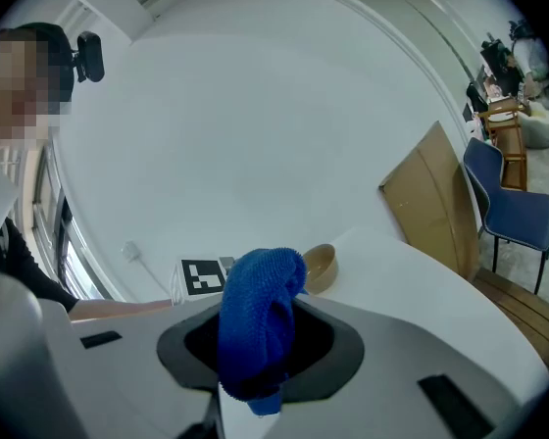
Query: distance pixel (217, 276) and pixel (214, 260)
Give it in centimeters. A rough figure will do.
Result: Straight line: 3 centimeters.
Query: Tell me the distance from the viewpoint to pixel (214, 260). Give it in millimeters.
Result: Roughly 197 millimeters from the viewpoint.
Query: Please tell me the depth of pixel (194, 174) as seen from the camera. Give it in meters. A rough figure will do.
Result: I'd say 0.51 meters.
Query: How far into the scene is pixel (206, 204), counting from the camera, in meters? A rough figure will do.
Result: Depth: 0.53 meters.
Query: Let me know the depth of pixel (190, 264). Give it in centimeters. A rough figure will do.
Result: About 17 centimeters from the camera.
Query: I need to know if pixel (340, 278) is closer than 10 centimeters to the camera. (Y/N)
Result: N.
